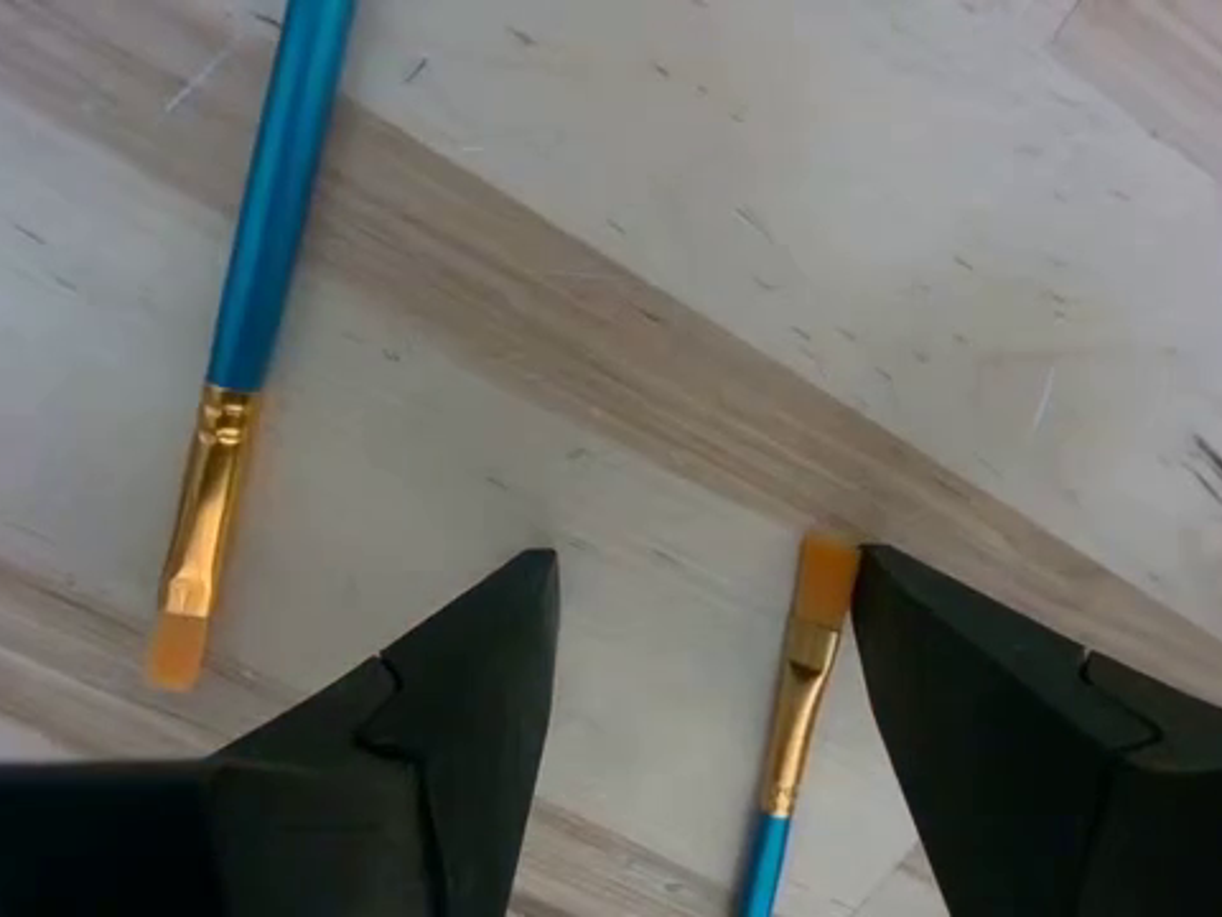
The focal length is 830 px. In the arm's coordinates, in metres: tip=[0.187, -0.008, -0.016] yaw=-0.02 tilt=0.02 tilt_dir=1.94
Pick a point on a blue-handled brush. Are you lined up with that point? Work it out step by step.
Blue-handled brush: pixel (795, 719)
Going straight down, the gripper lands at: (722, 592)
Gap right in the image ≈ 0.010 m
Gap up in the image ≈ -0.018 m
Image right, in the arm's axes = (cos(yaw), sin(yaw)) = (cos(-0.02), sin(-0.02)) = (1.000, -0.020)
Image up, in the arm's axes = (-sin(yaw), cos(yaw)) = (0.020, 1.000)
Move = gap right · image right + gap up · image up = 0.010 · (1.000, -0.020) + (-0.018) · (0.020, 1.000) = (0.010, -0.018) m
New position = tip + move = (0.187, -0.008) + (0.010, -0.018) = (0.197, -0.026) m
Distance to move = √(0.010² + (-0.018)²) = 0.021 m
Lined up (within 0.02 m)? 0.021 ≥ 0.02, so no
